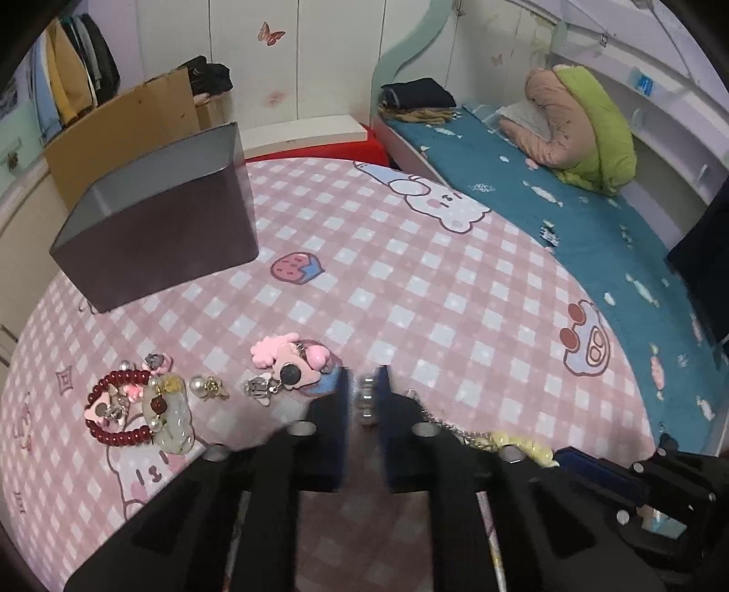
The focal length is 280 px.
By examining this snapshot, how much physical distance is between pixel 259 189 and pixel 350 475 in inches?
8.96

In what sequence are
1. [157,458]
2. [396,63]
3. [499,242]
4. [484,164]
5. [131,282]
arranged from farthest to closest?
[396,63], [484,164], [499,242], [131,282], [157,458]

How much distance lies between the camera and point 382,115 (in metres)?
1.126

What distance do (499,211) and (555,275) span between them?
627mm

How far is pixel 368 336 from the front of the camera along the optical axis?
5.71 inches

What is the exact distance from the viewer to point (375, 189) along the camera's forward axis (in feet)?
0.733

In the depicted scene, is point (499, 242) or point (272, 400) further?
point (499, 242)

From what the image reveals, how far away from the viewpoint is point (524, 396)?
12.7cm

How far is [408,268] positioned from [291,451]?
0.131 metres

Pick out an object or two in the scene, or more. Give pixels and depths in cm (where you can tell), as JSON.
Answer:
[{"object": "dark grey open box", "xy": [160, 232], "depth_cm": 12.4}, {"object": "pearl earring", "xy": [204, 388], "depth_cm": 11.7}, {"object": "silver clip", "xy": [260, 390], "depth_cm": 12.4}, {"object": "pale jade charm", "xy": [170, 420], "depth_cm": 10.3}, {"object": "chain", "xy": [366, 400]}, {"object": "pink hair clip", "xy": [287, 356], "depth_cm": 12.7}]

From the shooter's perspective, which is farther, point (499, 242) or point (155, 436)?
point (499, 242)

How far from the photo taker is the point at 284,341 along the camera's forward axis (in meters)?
0.136

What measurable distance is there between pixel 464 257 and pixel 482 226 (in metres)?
0.045

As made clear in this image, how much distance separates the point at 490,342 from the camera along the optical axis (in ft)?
0.476

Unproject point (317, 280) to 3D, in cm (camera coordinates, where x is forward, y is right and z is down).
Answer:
(16.5, -2.9, -1.5)

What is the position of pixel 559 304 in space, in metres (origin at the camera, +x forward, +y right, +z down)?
(0.162, 0.134, 0.000)

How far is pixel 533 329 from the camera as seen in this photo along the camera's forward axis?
151 millimetres

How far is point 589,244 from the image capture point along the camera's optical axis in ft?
2.222
